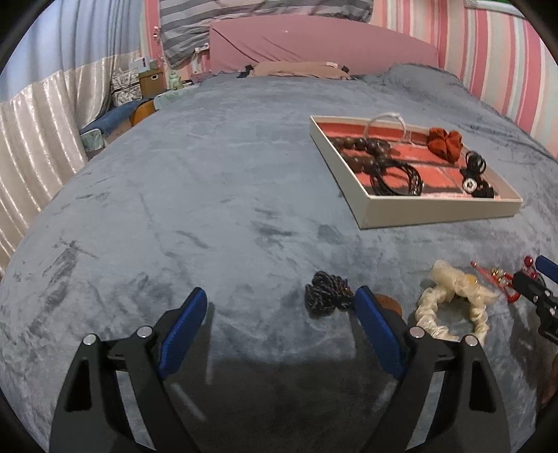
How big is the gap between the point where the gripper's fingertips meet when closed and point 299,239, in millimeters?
52

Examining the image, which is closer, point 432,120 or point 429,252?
point 429,252

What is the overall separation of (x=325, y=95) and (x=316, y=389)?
0.767 metres

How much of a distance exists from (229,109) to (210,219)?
0.429m

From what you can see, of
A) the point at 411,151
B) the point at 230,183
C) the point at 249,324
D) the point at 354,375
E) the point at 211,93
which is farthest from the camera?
the point at 211,93

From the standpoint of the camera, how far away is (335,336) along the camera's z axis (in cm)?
11.6

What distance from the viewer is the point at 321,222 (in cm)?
18.6

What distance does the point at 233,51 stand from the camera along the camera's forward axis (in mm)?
1239

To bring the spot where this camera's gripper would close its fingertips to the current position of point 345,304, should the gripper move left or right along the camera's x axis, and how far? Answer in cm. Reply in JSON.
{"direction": "right", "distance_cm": 4.1}

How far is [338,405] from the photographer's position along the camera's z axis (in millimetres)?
84

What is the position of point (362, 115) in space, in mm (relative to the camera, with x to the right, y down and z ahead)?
(204, -280, 452)

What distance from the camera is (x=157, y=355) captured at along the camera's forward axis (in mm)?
61

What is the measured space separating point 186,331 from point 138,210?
176 millimetres

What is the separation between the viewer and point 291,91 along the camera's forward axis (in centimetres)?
65.5

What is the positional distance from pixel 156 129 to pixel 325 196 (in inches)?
17.87

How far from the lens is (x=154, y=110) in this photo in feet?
4.315

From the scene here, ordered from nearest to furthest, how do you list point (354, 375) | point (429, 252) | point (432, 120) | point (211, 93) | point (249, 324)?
1. point (354, 375)
2. point (249, 324)
3. point (429, 252)
4. point (432, 120)
5. point (211, 93)

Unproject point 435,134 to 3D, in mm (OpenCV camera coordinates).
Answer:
(308, -186, 313)

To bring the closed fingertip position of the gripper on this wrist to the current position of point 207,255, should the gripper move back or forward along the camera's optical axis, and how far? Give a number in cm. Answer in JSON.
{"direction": "forward", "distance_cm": 3.0}

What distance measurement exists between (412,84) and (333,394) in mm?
1502

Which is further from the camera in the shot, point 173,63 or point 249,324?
point 173,63

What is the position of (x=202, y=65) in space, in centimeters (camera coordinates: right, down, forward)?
(-67.3, -142.4, 138.3)

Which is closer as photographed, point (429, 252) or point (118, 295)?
point (118, 295)

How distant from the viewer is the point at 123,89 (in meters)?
1.113

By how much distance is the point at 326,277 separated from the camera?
0.410 ft

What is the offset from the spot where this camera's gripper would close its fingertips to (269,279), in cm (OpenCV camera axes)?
(-0.7, 0.1, 1.5)

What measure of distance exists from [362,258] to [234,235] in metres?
0.104
